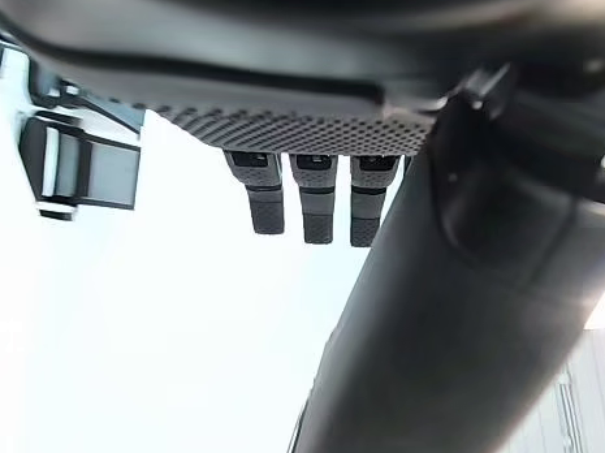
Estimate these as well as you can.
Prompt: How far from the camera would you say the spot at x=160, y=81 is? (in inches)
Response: approximately 2.3 in

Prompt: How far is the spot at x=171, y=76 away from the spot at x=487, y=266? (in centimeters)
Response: approximately 4.8 cm

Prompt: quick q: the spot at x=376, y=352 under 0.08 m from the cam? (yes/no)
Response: yes

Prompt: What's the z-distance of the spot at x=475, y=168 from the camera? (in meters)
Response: approximately 0.048 m

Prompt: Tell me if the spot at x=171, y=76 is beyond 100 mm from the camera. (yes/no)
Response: no

